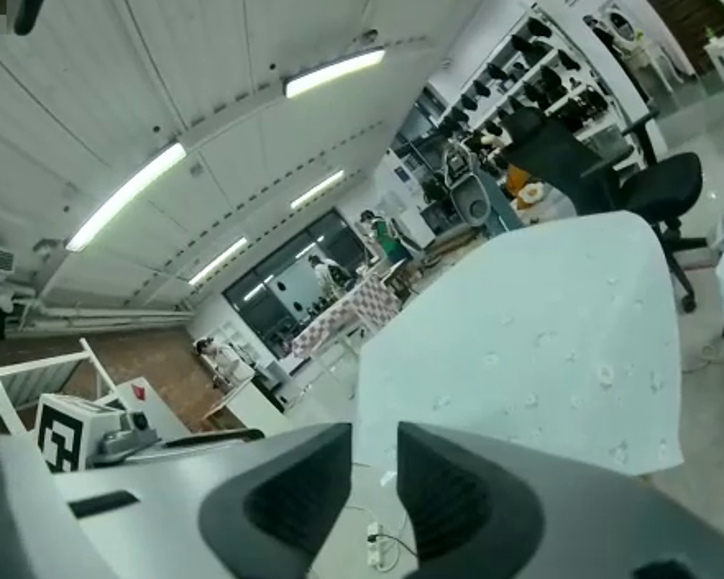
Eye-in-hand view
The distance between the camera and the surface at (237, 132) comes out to two hundred twenty-nine centimetres.
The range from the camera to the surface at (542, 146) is ninety-nine centimetres.
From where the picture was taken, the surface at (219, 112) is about one hundred eighty-six centimetres away.
